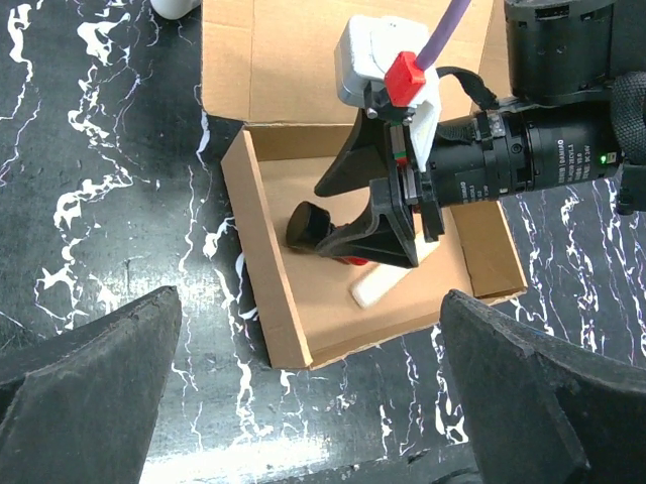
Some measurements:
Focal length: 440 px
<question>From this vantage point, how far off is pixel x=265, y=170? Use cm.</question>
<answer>39.8 cm.</answer>
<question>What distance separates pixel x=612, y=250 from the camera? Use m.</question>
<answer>0.652 m.</answer>
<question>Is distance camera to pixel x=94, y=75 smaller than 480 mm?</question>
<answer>Yes.</answer>
